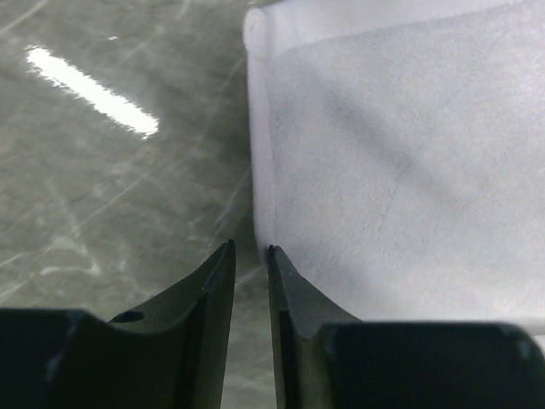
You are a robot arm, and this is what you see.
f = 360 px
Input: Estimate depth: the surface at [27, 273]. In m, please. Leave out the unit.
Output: 0.150
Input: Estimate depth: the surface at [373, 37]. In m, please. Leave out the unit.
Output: 0.129
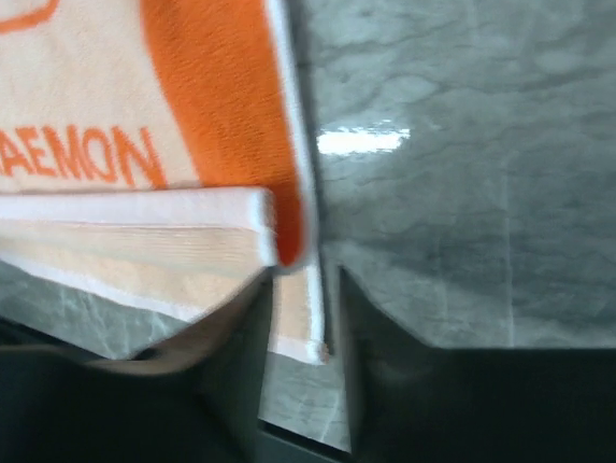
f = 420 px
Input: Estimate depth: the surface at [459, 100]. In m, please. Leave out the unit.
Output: 0.120
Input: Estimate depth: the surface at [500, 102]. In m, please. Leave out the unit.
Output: 0.114
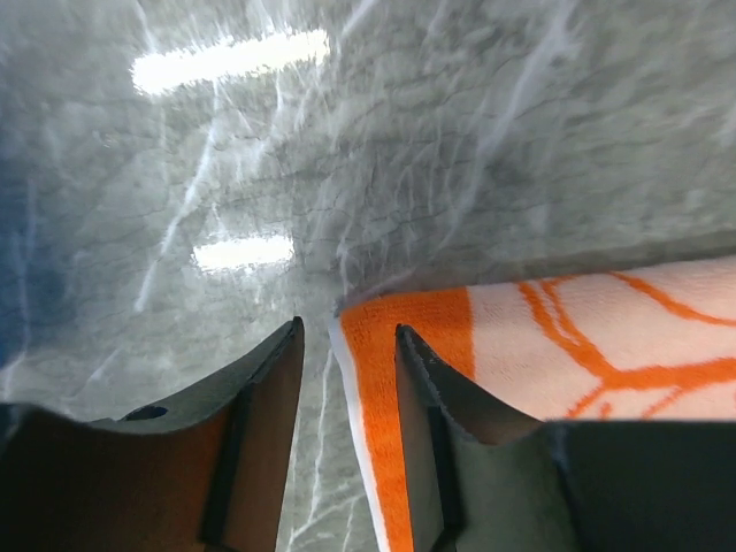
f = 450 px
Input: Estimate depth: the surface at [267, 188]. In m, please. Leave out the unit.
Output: 0.155
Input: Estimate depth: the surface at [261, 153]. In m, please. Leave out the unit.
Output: 0.150
